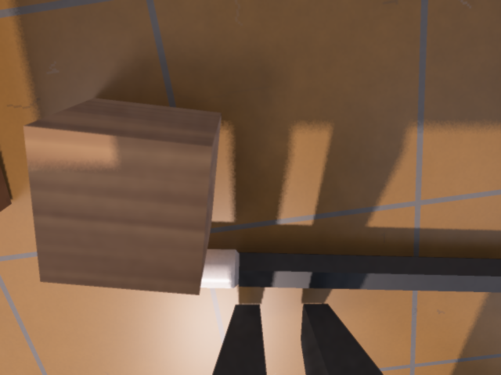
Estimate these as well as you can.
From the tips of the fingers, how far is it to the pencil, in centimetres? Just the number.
2.4
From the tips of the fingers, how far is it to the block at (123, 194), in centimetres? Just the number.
6.0
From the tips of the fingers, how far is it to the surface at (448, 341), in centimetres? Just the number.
5.5
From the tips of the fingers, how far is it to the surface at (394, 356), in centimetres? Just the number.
4.2
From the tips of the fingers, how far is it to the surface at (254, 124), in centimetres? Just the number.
5.3
